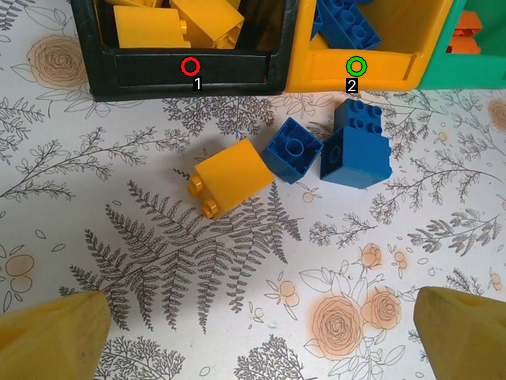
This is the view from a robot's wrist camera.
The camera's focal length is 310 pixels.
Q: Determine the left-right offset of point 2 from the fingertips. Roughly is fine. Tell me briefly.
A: Approximately 7 centimetres right.
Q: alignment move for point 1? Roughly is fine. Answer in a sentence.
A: Move 4 centimetres left and 6 centimetres up to align with point 1.
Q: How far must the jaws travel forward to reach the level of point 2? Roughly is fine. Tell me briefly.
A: Roughly 17 centimetres.
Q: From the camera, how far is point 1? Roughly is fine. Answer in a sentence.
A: I'd estimate 18 centimetres.
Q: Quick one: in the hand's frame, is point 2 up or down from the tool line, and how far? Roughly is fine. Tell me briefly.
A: Just 6 centimetres up.
